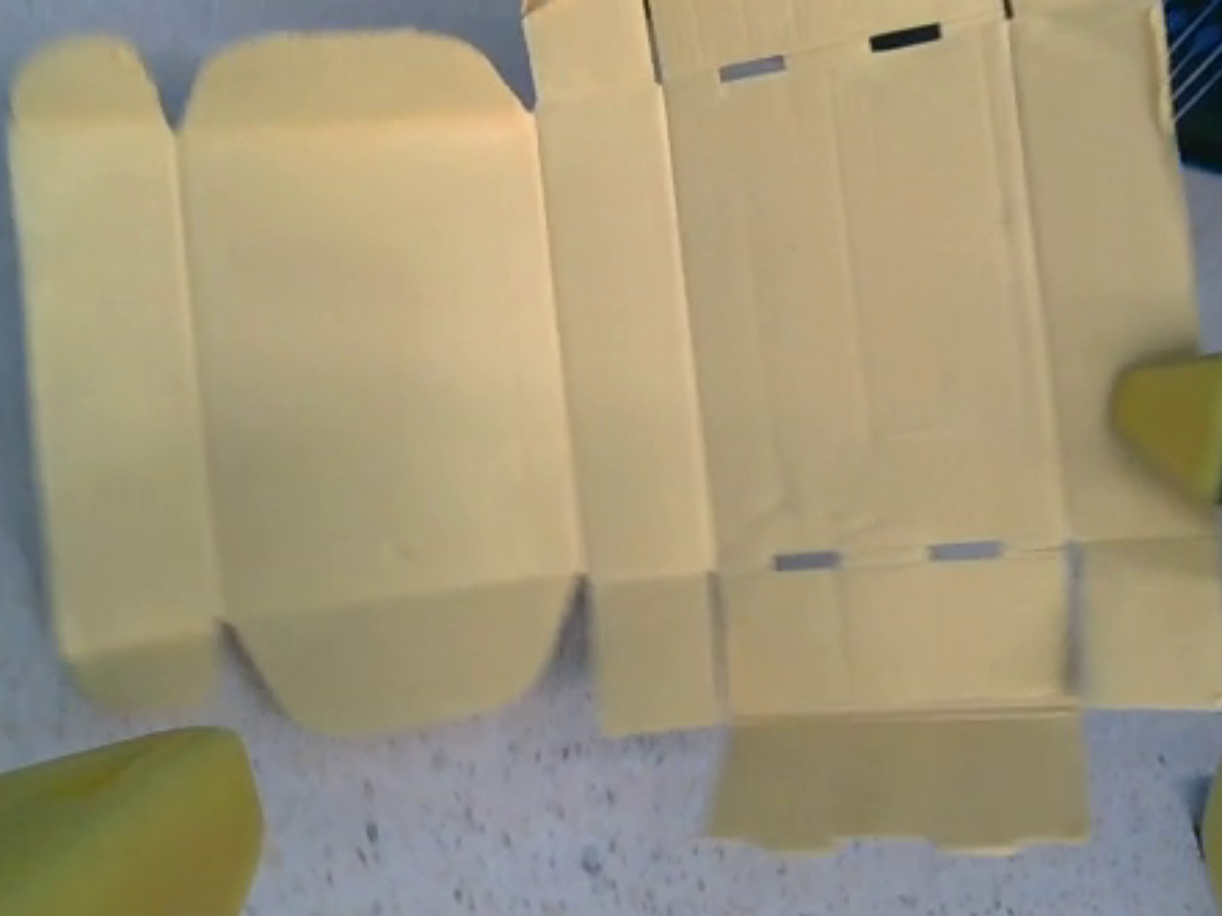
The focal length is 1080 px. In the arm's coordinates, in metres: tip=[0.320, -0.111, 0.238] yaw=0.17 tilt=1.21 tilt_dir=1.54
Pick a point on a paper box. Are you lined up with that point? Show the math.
Paper box: pixel (853, 313)
Where the gripper would land if lowered straight down: below the picture
Error right in the picture: about 0.088 m
Error up in the picture: about 0.178 m
Picture right, in the arm's axes = (cos(yaw), sin(yaw)) = (cos(0.17), sin(0.17)) = (0.986, 0.169)
Picture up, in the arm's axes = (-sin(yaw), cos(yaw)) = (-0.169, 0.986)
Move = error right * picture right + error up * picture up = 0.088 * (0.986, 0.169) + 0.178 * (-0.169, 0.986) = (0.057, 0.190) m
Target = tip + move = (0.320, -0.111) + (0.057, 0.190) = (0.377, 0.079) m
Length of the move = sqrt(0.057^2 + 0.190^2) = 0.198 m
Lined up (within 0.02 m)? 0.198 >= 0.02, so no
